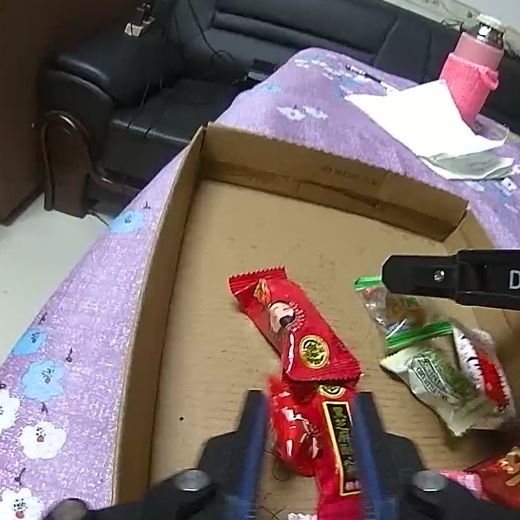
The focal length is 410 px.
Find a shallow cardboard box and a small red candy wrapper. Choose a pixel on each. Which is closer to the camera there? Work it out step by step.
Shallow cardboard box: at (251, 202), depth ≈ 25.0 cm
Small red candy wrapper: at (272, 301), depth ≈ 17.4 cm
Compare the depths: 17.4 < 25.0
Answer: small red candy wrapper
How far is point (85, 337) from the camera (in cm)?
16.0
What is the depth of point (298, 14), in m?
1.20
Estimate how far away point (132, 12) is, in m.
1.10
